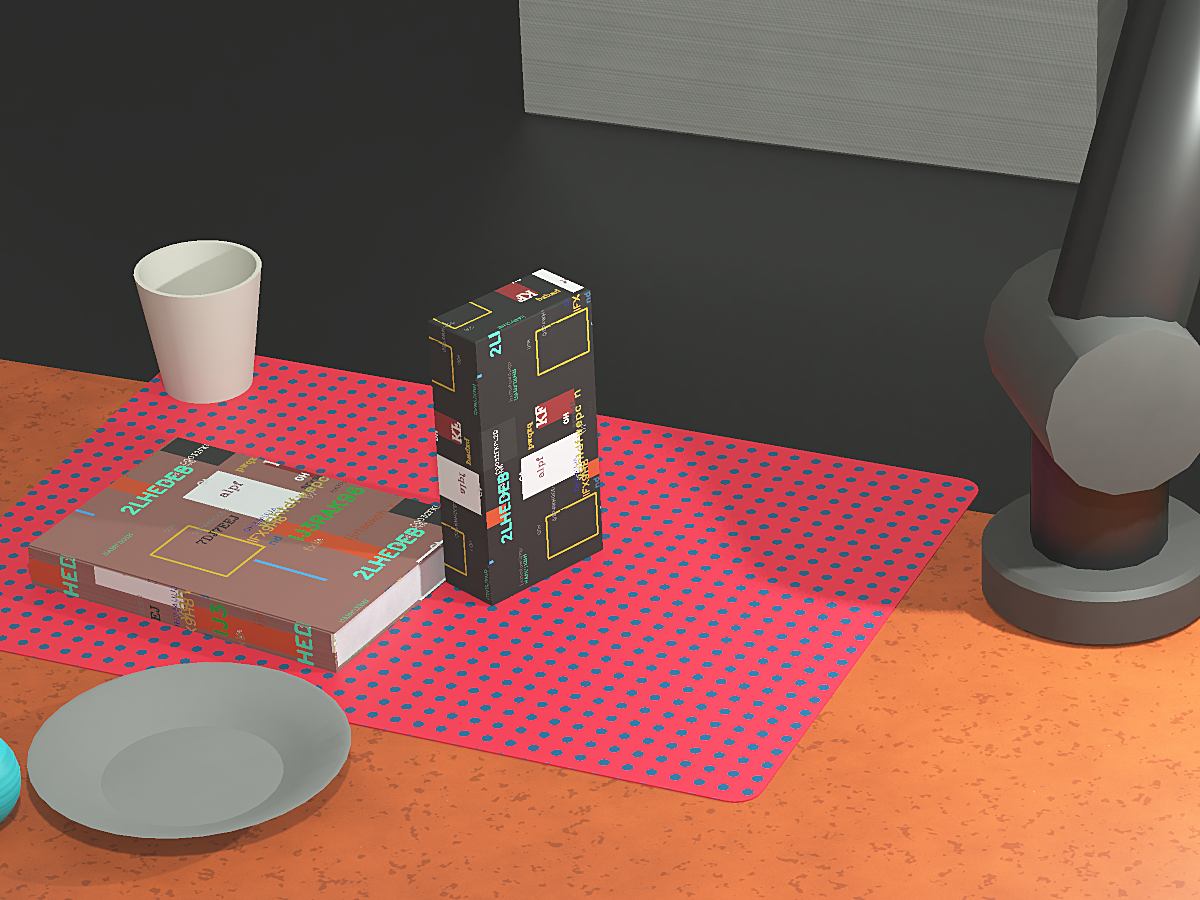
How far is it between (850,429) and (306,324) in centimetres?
61.3

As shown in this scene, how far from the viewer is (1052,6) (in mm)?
4666

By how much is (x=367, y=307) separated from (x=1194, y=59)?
2.345 m

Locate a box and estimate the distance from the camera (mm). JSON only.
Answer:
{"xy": [516, 435], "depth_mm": 2455}

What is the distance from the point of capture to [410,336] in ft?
14.797

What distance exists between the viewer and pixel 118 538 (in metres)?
2.522

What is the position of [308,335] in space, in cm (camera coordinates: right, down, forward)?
(-30.1, -11.8, 452.2)

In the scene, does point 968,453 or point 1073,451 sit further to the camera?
point 968,453

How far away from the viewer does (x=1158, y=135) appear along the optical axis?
2.313 metres

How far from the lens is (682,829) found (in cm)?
228.5

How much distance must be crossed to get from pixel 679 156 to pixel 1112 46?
0.496 m

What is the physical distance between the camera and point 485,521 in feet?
8.077

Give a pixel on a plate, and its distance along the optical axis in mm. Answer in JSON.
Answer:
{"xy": [189, 750], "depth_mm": 2364}

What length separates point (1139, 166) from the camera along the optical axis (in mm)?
2323

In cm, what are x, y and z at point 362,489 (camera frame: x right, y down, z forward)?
(-13.9, 2.3, 256.1)

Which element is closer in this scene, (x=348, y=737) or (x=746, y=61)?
(x=348, y=737)

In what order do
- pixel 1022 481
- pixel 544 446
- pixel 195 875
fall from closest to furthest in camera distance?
pixel 195 875 < pixel 544 446 < pixel 1022 481

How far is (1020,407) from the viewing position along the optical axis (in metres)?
2.411

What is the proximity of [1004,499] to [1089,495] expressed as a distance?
1759 millimetres
